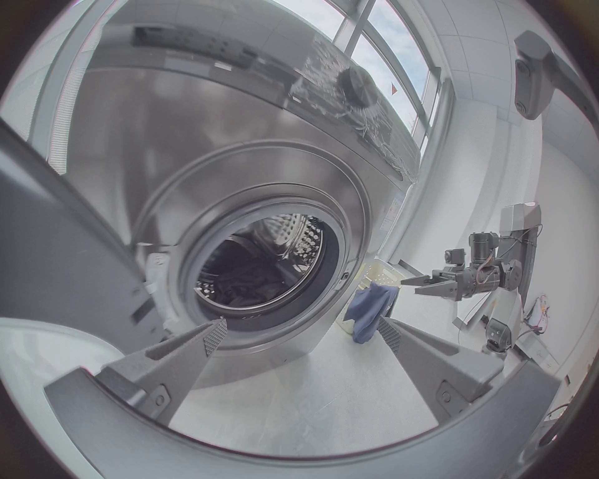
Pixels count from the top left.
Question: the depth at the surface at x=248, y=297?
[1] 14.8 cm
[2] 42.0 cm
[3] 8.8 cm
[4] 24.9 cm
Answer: 2

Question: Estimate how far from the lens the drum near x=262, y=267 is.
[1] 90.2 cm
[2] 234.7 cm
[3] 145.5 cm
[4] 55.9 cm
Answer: 4

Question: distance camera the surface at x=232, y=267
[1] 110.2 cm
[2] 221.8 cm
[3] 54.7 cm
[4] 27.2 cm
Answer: 3

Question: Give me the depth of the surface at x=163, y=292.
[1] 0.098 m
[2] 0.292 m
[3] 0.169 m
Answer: 3

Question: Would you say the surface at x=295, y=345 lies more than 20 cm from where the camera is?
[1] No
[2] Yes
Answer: 2

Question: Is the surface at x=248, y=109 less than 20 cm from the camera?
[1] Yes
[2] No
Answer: 1

